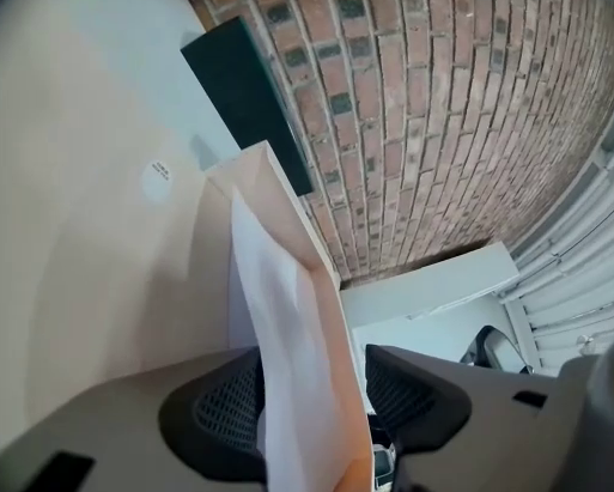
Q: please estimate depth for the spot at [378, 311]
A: 98.8 cm.
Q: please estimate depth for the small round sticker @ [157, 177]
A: 8.7 cm.
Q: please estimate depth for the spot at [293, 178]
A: 26.2 cm.
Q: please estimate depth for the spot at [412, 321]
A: 177.3 cm.
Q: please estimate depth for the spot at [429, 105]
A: 32.0 cm.
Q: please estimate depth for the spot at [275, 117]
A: 19.0 cm.
